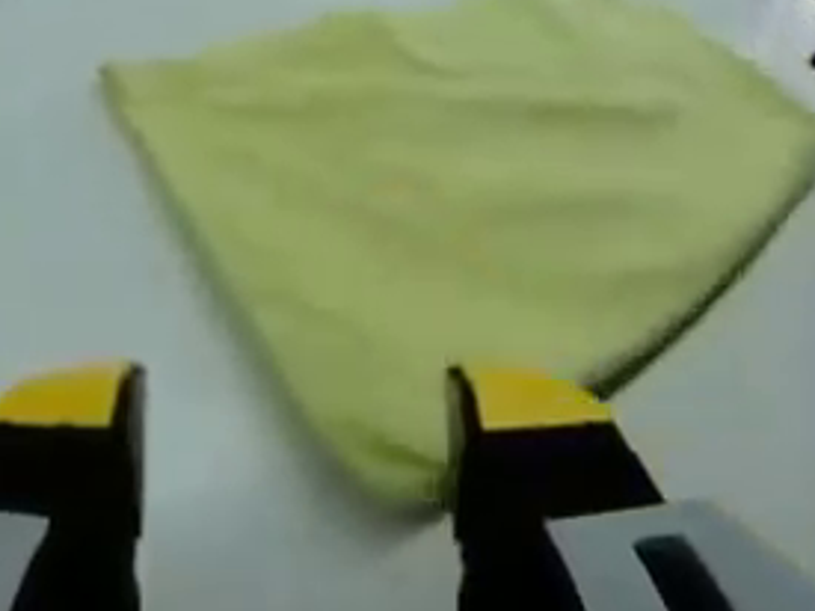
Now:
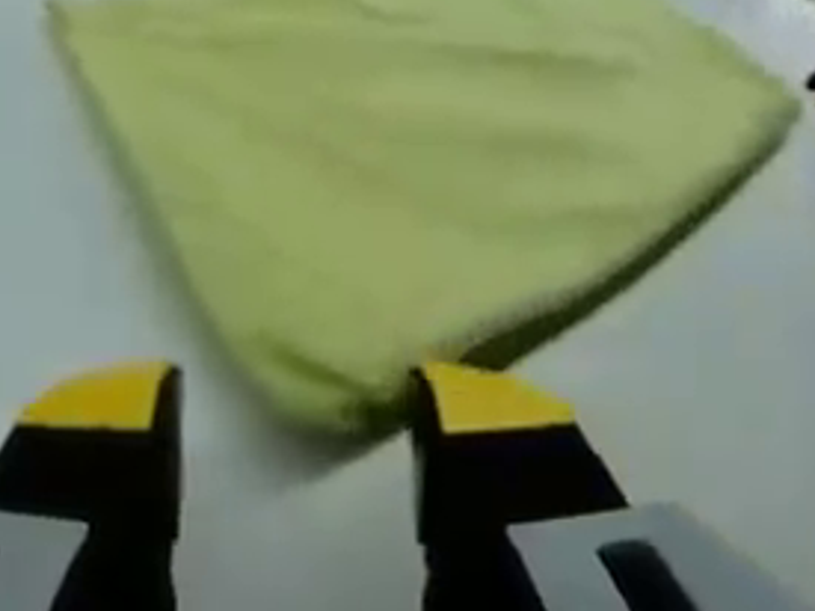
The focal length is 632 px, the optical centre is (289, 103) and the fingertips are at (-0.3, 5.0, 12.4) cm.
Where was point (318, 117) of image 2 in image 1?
[381, 186]
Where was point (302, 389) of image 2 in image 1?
[389, 471]
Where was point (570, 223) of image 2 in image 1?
[623, 280]
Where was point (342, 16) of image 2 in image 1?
[394, 72]
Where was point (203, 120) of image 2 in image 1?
[269, 195]
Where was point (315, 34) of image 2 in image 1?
[371, 95]
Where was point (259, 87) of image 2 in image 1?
[321, 156]
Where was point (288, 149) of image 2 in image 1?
[356, 223]
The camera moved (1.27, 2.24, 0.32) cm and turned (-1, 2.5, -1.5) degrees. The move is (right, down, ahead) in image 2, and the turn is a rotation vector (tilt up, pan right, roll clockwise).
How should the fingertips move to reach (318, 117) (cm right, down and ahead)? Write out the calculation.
In image 1: (381, 186)
Lens distortion: small
Without the rotation = (381, 186) rotated by (1, -2.5, 1.5) degrees = (351, 176)
Parallax in y = 176 - 117 = 59 px
Pixels from centre = 176 - 103 = 73 px
Depth = (focal length * move down - pixels from centre * move ahead) / parallax = (632 * 2.24 - 73 * 0.32) / 59 = (1415.68 - 23.36) / 59 = 1392.32 / 59 = 23.6 cm
Right of the camera = (x - centre x) * depth / focal length = (318 - 289) * 23.6 / 632 = 1.1 cm
Down from the camera = (y - centre y) * depth / focal length = (117 - 103) * 23.6 / 632 = 0.5 cm
From the fingertips = (right, down, depth) - fingertips = (1.1, 0.5, 23.6) - (-0.3, 5.0, 12.4) = (1.4, -4.5, 11.2) cm
Would closing now pinch that exact spot? no
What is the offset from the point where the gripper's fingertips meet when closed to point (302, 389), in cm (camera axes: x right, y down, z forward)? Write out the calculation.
In image 1: (389, 471)
Lens distortion: too large to triangulate
Depth ≈ 13.7 cm
Right of the camera ≈ 0.3 cm
Down from the camera ≈ 6.7 cm
From the fingertips = (right, down, depth) - fingertips = (0.3, 6.7, 13.7) - (-0.3, 5.0, 12.4) = (0.6, 1.7, 1.3) cm
Would closing now pinch that exact spot? maybe
